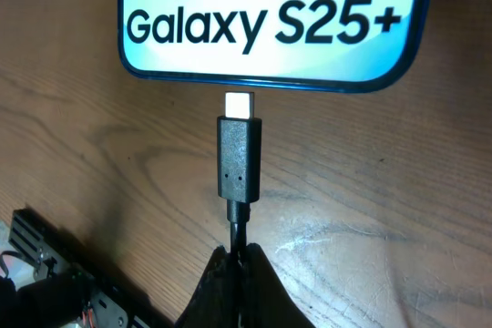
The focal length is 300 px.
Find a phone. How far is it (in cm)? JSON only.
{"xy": [336, 46], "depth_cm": 6.5}
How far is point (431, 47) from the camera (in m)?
0.21
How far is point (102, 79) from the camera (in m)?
0.40
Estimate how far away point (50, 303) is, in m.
0.35
